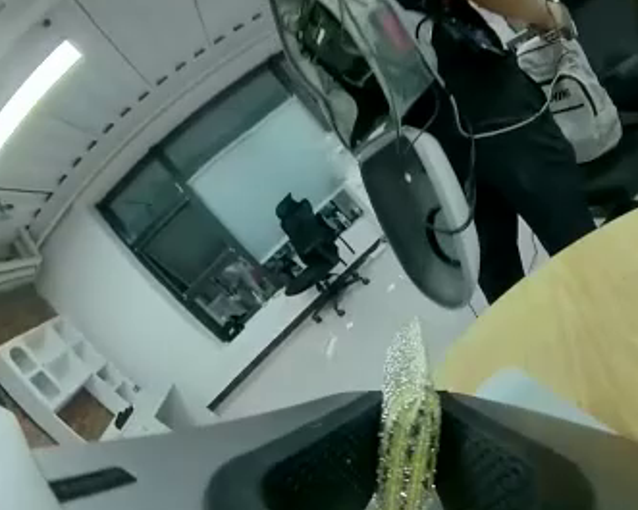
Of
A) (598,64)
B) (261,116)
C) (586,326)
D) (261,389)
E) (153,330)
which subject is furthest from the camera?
(261,116)

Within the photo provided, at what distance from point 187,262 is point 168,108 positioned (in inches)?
72.40

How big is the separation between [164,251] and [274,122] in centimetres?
213.5

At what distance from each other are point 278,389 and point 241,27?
398.0 centimetres

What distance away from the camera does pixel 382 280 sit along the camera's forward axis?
8.896ft

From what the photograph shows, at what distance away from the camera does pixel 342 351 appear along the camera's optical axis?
225.3cm

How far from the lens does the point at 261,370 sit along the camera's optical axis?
323.3 centimetres

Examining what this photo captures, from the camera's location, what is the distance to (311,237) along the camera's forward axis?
3.06 m

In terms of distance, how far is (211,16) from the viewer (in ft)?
8.31

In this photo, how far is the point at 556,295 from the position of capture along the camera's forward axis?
213 millimetres

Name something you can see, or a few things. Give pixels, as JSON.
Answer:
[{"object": "cloth", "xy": [401, 485]}]

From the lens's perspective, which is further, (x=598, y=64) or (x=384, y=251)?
(x=384, y=251)

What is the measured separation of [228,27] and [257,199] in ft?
6.73

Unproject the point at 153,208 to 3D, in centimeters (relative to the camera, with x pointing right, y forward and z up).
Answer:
(-213.5, 371.3, 56.8)

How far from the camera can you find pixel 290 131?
12.446 ft

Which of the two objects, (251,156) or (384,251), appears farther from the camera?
(251,156)

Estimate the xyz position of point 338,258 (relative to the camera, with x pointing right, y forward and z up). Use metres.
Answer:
(0.190, 2.995, -0.039)

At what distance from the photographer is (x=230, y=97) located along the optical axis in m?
3.70
